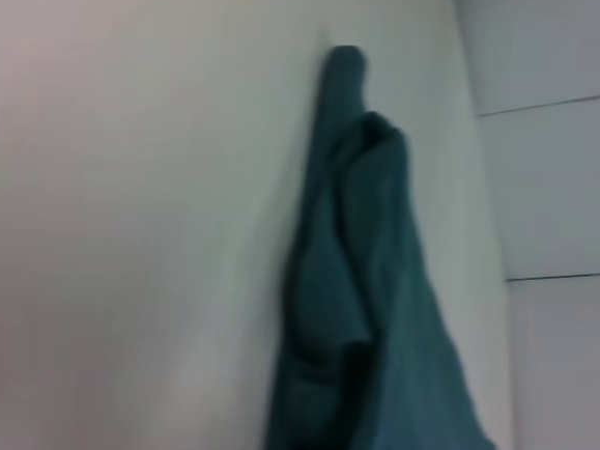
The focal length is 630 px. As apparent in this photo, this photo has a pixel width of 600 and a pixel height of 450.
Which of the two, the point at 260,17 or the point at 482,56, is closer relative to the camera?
the point at 260,17

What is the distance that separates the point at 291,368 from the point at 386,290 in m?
0.049

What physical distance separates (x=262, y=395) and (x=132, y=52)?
11.2 centimetres

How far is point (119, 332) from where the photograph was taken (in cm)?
14.1

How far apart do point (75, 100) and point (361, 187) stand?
0.147 meters

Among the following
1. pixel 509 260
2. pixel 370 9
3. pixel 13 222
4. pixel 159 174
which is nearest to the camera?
pixel 13 222

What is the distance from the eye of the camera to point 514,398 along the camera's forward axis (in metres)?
1.033

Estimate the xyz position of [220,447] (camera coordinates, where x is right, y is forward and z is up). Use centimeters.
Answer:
(-2.2, 17.6, -6.2)

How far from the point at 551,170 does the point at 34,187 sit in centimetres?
102.0

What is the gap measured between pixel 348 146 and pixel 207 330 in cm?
13.4

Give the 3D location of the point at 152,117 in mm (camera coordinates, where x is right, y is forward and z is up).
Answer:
(-38, 164, 28)

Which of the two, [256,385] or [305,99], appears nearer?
[256,385]

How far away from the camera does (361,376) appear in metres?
0.225

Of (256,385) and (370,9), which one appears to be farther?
(370,9)

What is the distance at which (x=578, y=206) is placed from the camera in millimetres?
1063

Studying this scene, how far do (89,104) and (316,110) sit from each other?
0.159m

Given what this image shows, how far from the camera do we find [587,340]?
3.464ft

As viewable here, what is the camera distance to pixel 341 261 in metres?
0.236

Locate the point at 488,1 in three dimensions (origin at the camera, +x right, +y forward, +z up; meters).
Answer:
(0.257, 0.872, 0.306)

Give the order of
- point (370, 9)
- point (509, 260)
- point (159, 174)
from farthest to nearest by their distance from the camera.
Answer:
1. point (509, 260)
2. point (370, 9)
3. point (159, 174)

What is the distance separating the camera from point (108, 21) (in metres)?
0.151

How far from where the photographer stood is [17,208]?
118 mm

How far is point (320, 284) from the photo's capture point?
227 mm
